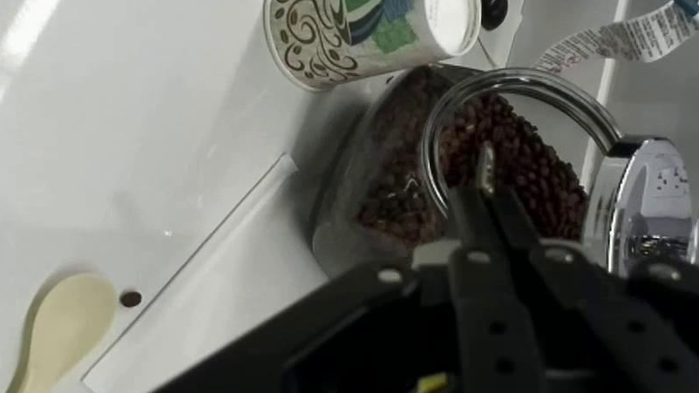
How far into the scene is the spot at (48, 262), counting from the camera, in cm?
It's about 31.2cm away.
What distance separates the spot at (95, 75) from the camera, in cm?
That's 32.2cm.
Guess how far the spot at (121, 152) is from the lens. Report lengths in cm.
Maybe 33.6cm.
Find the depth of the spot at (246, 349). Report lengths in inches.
I'd estimate 4.0in.
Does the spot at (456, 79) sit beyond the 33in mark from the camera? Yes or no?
No
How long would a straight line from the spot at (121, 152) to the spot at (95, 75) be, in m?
roughly 0.042m
